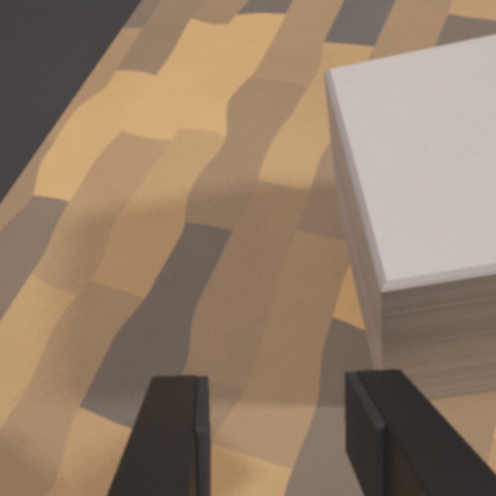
Please state the horizontal and vertical adjustment that aligns the gripper's axis with the block seen at (470, 207).

Right 3.2 centimeters, up 4.0 centimeters.

How far must the end effector move forward until its tips are level with pixel (176, 68)?

12.3 centimeters.

How much more must the gripper move forward for its fingers to be level with pixel (253, 105)?

10.1 centimeters.

how far is pixel (26, 231) in front of gripper along the direction its pointing

8.4 centimeters.

How far is pixel (176, 68) laterally from where the fingertips are?

Left 2.6 centimeters.

Seen from my wrist camera, is pixel (176, 68) above or below my line, and how far?

Up 7.5 centimeters.

